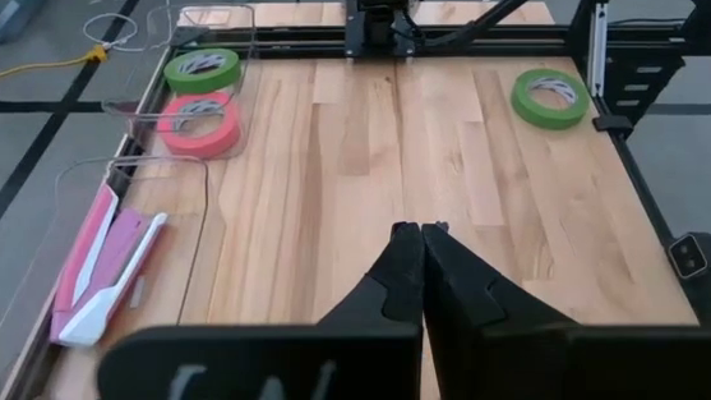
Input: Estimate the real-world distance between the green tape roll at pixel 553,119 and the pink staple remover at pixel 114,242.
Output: About 62.8 centimeters
